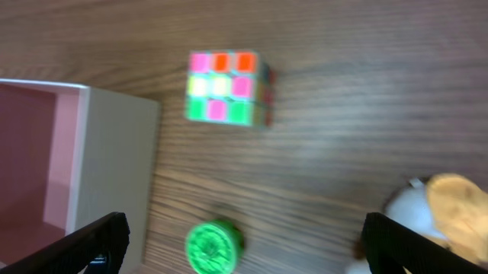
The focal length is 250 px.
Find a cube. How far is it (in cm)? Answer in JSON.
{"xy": [229, 90], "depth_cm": 18.9}
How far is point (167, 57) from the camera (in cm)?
28.3
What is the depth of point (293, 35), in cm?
22.8
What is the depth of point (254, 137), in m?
0.239
